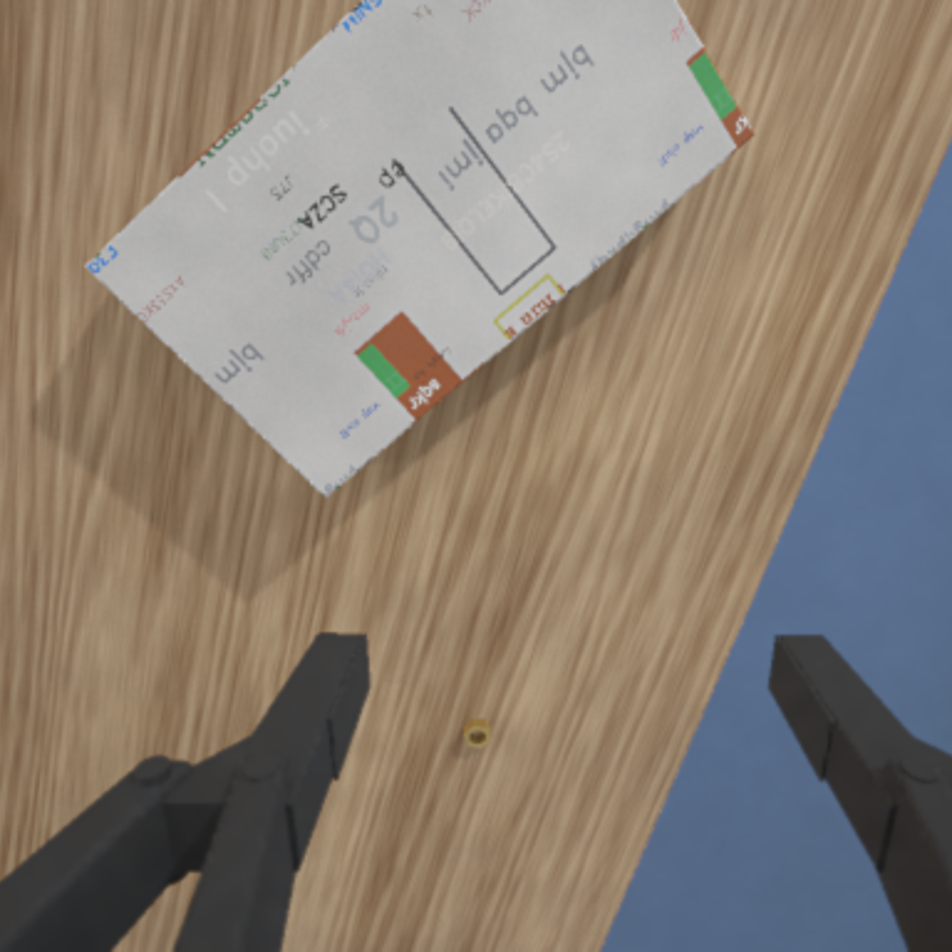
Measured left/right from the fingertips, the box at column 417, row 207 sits 3.7 cm left.
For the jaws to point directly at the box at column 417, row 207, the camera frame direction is up.
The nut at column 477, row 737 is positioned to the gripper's left.
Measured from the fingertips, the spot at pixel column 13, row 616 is 20.8 cm away.
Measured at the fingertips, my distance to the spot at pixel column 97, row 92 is 19.6 cm.
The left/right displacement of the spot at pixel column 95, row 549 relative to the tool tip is 15.3 cm left.
